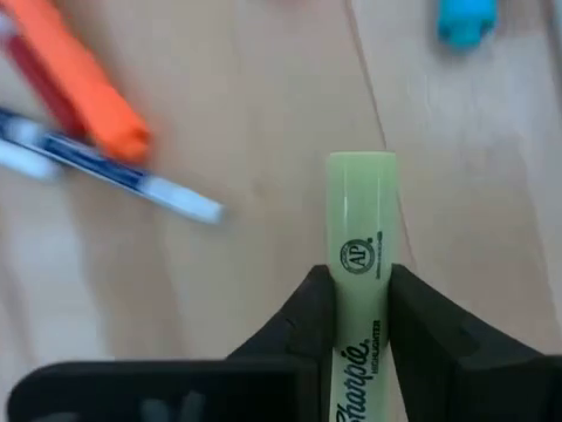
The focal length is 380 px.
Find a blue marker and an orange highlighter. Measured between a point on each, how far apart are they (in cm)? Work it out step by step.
Blue marker: at (7, 124), depth: about 15.2 cm
Orange highlighter: at (116, 127), depth: about 14.0 cm
Difference in the image plane: about 5.1 cm
Depth difference = 15.2 - 14.0 = 1.2 cm
Total distance = sqrt(difference in the image plane^2 + depth difference^2) = sqrt(5.1^2 + 1.2^2) = 5.2 cm
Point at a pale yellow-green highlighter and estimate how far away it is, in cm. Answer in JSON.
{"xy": [361, 194], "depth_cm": 9.1}
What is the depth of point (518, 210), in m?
0.130
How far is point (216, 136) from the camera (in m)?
0.146
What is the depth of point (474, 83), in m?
0.130
